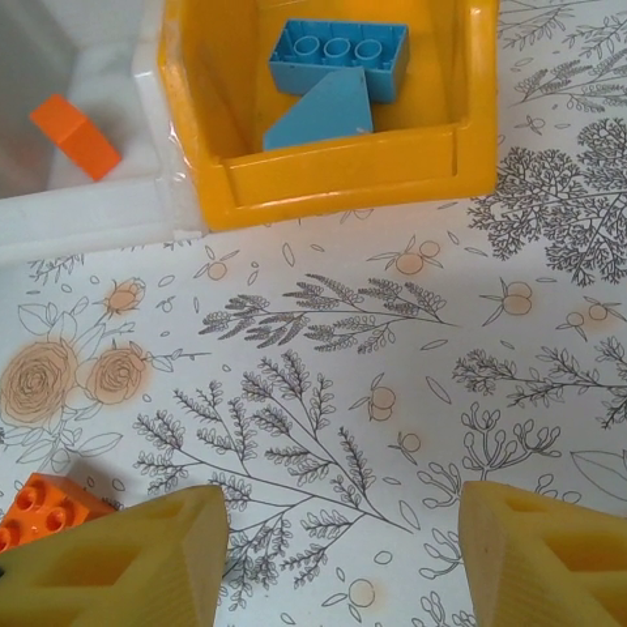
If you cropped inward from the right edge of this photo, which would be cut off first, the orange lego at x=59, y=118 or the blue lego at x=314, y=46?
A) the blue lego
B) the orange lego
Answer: A
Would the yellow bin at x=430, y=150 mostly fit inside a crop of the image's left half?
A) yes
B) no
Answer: B
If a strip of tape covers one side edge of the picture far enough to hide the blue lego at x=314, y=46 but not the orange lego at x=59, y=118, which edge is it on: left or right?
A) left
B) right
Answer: B
